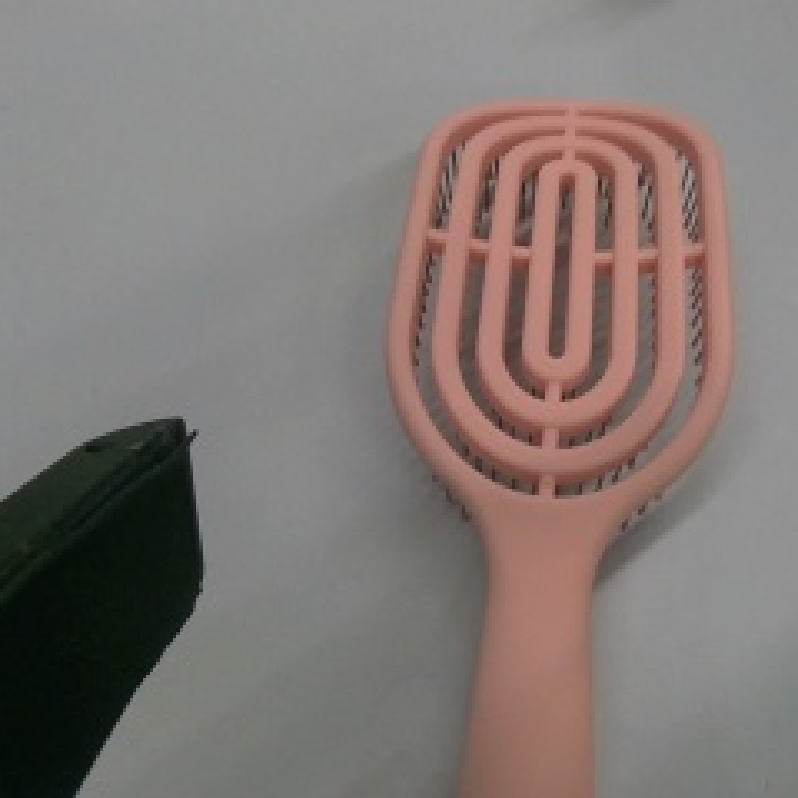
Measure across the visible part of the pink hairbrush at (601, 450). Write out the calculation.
Actual size ≈ 5.6 cm
Edge pixels: (420, 450), (699, 450)
Apparent size = 699 − 420 = 279 px
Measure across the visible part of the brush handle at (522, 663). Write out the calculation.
Actual size ≈ 2.0 cm
Edge pixels: (480, 662), (590, 665)
Apparent size = √((590 − 480)² + (665 − 662)²) = 110 px
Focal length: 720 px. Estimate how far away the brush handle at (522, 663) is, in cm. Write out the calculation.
Distance = focal length × actual size ÷ apparent size = 720 × 2.0 ÷ 110 = 13.1 cm
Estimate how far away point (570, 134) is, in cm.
18.2
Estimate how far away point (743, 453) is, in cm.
17.8
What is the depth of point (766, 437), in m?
0.181
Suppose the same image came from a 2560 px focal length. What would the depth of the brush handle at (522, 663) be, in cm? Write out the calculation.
Distance = focal length × actual size ÷ apparent size = 2560 × 2.0 ÷ 110 = 46.5 cm
